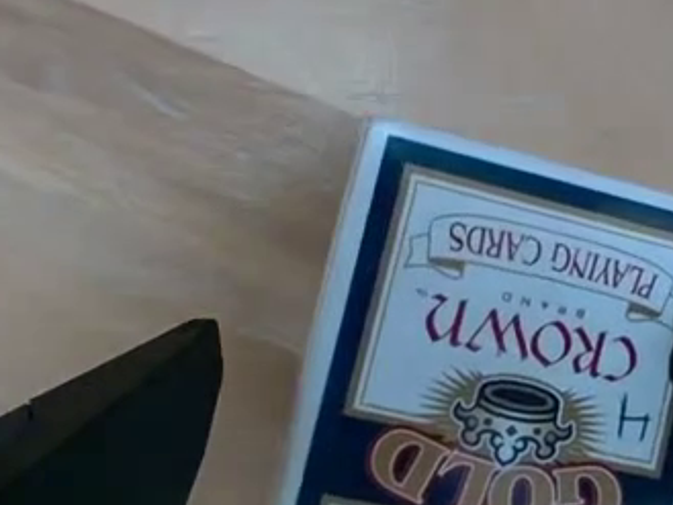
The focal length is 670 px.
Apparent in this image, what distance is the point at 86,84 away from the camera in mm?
112

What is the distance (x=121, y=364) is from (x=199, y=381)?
0.015 m

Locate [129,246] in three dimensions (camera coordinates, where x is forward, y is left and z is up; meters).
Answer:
(0.114, 0.034, 0.001)

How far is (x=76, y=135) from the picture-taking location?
112mm

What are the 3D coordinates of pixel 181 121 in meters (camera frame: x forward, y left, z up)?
(0.113, 0.026, 0.022)

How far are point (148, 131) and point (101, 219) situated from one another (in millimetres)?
17

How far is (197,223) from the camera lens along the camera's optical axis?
114 millimetres

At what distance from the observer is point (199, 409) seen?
0.327 ft

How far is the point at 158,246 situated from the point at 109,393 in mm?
39

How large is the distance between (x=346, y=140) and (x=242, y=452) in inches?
2.25

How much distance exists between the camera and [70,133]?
112 mm

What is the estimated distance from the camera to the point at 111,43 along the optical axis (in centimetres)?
11.1

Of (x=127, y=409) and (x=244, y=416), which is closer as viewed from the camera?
(x=127, y=409)

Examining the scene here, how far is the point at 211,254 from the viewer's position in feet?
0.376

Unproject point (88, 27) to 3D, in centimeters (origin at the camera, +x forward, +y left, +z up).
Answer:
(11.1, 4.0, 3.7)

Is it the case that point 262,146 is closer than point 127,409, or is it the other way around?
point 127,409

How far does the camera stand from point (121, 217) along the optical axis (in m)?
0.114

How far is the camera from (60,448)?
0.067 meters

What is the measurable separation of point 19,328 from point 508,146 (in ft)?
0.289

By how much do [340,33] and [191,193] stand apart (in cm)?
3.7
